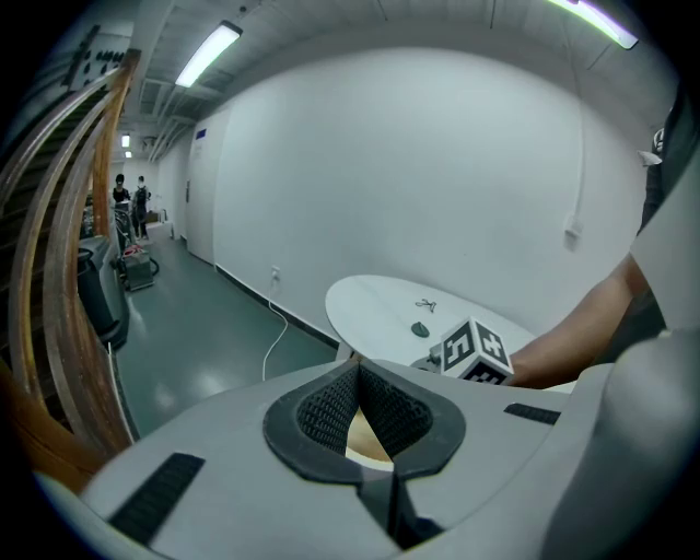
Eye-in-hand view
Which is closer to the camera if you compare point x=421, y=346 and point x=206, y=216? Return JSON. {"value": "point x=421, y=346"}
Estimate the camera's range to point x=450, y=212. In centimetres, please. Return JSON. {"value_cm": 71}
Point x=477, y=336 is how far from the camera? In centimetres, please. Return JSON. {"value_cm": 16}
What's the z-distance of point x=334, y=258 from the camera? In centimetres, please. Return JSON. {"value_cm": 104}
For the log: distance between point x=469, y=186 and point x=206, y=216? In centimetres, please. Return JSON. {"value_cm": 265}
Find the real distance, not the image one, between point x=421, y=346 and point x=477, y=336. In centimetres, please. Return JSON. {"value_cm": 27}
